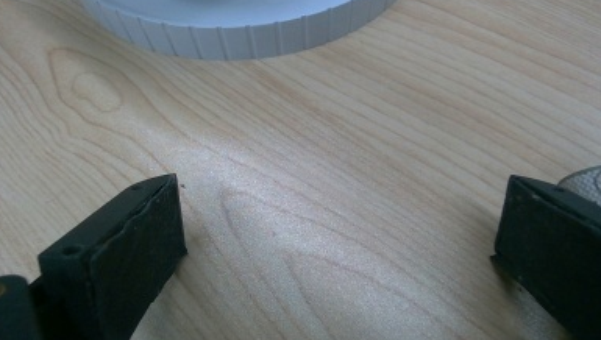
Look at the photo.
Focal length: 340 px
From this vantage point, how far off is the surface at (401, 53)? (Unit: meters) 0.131 meters, roughly.
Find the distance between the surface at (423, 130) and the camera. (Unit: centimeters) Approximately 11.5 centimeters.
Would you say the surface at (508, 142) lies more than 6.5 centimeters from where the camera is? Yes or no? Yes
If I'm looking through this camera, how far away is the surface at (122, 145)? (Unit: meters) Its depth is about 0.115 meters.
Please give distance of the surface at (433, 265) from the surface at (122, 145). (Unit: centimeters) Estimated: 10.5 centimeters.
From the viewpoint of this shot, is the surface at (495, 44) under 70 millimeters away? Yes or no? No
